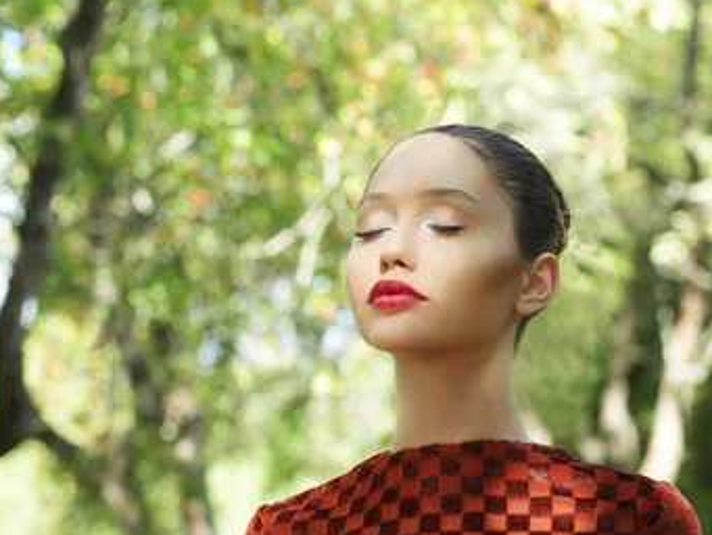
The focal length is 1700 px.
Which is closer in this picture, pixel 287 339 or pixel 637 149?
pixel 287 339

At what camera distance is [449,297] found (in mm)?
1991

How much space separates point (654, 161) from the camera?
46.3 ft

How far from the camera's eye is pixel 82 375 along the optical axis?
1156cm

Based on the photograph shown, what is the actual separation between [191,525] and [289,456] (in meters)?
4.20

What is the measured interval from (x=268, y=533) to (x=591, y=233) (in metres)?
7.89

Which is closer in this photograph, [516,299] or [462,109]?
[516,299]

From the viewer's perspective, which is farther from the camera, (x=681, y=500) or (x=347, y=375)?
(x=347, y=375)

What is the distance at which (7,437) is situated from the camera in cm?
633

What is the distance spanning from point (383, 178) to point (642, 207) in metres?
12.3

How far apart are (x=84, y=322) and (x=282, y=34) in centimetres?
282

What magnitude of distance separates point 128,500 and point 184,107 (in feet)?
6.98

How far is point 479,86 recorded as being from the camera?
9375 millimetres

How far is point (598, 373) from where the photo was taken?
60.2 ft

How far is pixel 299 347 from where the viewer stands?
10285 millimetres

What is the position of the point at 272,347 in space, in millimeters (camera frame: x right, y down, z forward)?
(-519, 500, 10610)

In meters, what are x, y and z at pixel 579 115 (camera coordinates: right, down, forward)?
(1.42, -0.96, 10.83)

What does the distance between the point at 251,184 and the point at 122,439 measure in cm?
156

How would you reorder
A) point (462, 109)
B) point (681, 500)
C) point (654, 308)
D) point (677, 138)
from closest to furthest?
point (681, 500) → point (462, 109) → point (677, 138) → point (654, 308)

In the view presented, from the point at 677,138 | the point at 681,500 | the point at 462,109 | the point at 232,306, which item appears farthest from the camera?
the point at 677,138

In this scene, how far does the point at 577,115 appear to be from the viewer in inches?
425

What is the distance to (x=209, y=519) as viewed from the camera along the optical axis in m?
11.1

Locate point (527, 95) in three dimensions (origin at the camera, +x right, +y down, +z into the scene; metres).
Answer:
(1.01, -1.02, 10.08)
